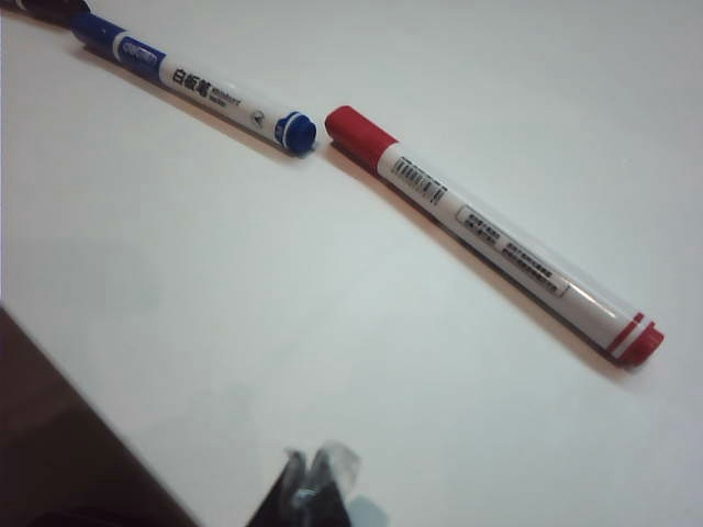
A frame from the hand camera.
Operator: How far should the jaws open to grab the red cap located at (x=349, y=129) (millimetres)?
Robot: I'd estimate 15 mm.
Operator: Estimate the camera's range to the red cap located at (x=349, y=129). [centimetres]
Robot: I'd estimate 20.4 cm.
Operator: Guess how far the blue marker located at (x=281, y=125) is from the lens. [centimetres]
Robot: Roughly 20.5 cm.
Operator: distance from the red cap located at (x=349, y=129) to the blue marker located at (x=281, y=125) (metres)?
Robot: I'd say 0.028 m.
